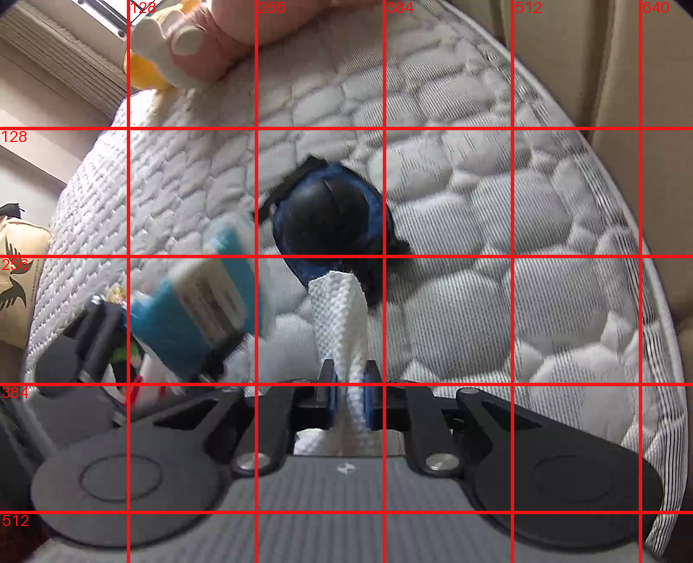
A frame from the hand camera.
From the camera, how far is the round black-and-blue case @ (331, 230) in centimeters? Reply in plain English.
Somewhere near 24.0 cm.
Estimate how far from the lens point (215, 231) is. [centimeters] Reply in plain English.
That's 34.4 cm.
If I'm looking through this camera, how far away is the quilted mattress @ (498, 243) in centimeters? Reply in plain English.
Around 20.5 cm.
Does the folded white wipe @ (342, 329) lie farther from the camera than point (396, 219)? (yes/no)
No.
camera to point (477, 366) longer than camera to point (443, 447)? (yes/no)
Yes.
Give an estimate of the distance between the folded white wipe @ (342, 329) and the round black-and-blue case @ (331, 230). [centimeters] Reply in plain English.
Roughly 12.4 cm.
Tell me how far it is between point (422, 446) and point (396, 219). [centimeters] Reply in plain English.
Just about 20.8 cm.
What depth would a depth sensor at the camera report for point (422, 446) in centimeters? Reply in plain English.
It's 6.0 cm away.
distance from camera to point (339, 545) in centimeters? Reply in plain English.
The depth is 3.6 cm.
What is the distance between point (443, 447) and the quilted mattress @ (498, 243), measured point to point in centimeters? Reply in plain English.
They're about 18.1 cm apart.
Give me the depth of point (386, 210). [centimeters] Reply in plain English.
Estimated at 25.1 cm.
